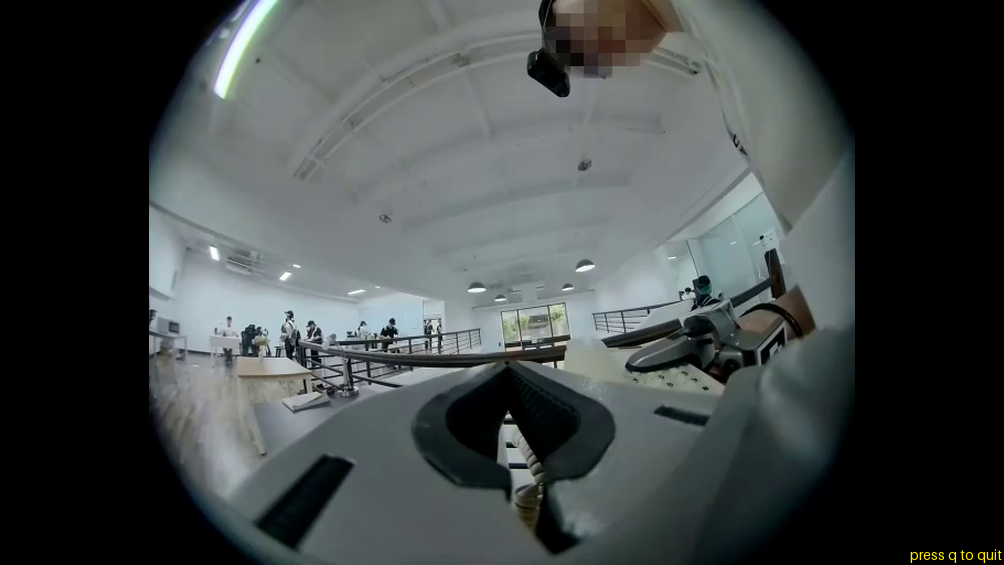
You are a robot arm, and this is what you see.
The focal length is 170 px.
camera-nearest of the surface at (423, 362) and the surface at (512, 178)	The surface at (423, 362)
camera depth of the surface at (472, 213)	364 cm
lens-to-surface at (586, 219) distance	408 cm
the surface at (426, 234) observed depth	408 cm
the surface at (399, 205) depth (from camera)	292 cm
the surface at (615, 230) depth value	437 cm
